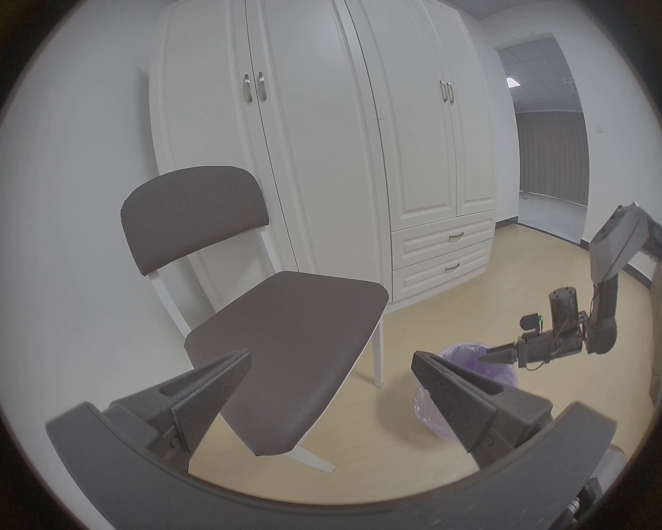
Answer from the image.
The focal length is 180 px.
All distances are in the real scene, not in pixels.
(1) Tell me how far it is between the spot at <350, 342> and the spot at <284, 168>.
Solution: around 54.4 cm
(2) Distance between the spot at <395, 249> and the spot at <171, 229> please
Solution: around 77.3 cm
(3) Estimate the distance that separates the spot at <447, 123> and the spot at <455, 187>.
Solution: around 30.1 cm
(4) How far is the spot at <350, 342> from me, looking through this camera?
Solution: around 27.3 cm
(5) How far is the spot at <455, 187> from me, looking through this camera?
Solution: around 70.2 cm
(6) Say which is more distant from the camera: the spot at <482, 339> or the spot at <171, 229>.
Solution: the spot at <482, 339>
